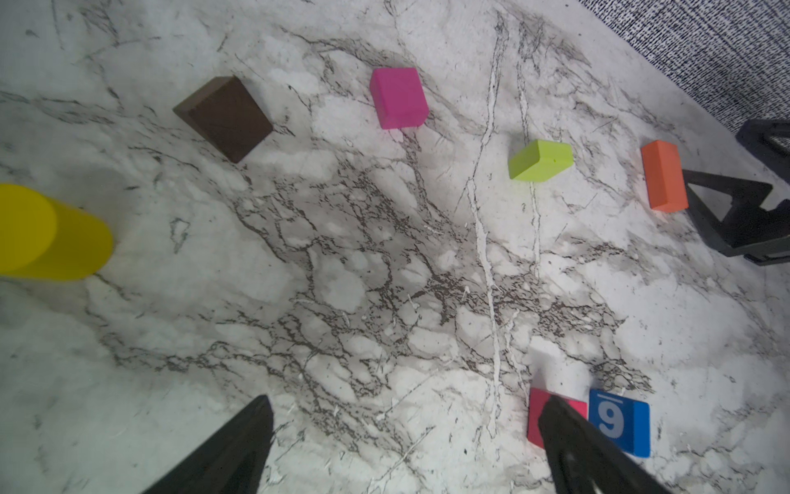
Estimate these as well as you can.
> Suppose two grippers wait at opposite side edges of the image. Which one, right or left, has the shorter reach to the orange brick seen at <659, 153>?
Right
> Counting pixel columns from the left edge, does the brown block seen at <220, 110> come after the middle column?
No
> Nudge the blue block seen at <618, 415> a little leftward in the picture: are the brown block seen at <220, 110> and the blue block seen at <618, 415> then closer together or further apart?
Closer together
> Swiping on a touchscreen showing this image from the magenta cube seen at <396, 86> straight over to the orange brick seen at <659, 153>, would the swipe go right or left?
Right
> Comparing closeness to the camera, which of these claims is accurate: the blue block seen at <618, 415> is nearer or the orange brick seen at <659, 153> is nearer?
The blue block is nearer
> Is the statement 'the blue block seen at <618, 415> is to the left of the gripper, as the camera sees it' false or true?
False
